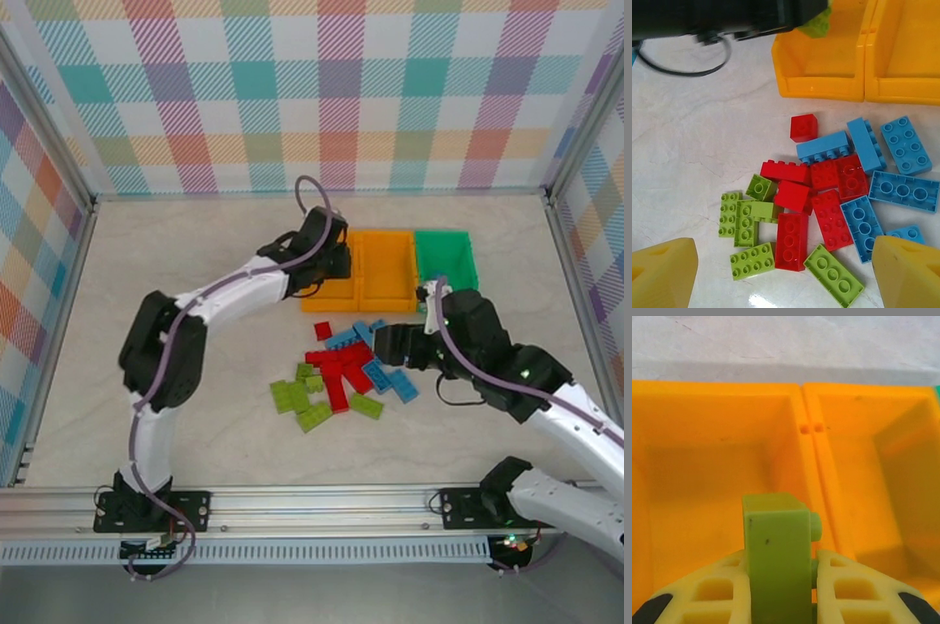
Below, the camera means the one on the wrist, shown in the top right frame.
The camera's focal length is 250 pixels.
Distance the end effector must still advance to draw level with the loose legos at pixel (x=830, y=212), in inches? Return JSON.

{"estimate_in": 6.4}

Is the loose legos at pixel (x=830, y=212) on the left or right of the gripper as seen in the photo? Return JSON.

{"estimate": "right"}

